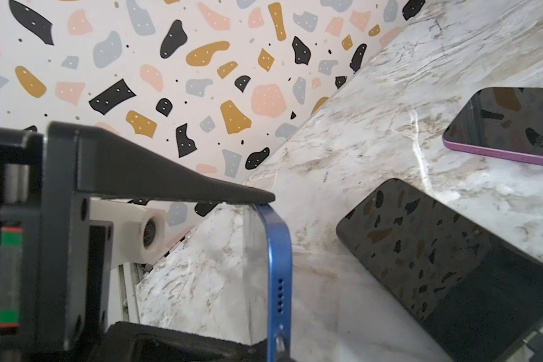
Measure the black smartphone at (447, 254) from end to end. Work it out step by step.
Physical size ≈ 14.3 cm
Edge pixels: (381, 184), (525, 337)
Size in pixels = sqrt((525 - 381)^2 + (337 - 184)^2) = 210 px
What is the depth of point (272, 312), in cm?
10.4
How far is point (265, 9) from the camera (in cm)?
47.9
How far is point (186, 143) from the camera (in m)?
0.481
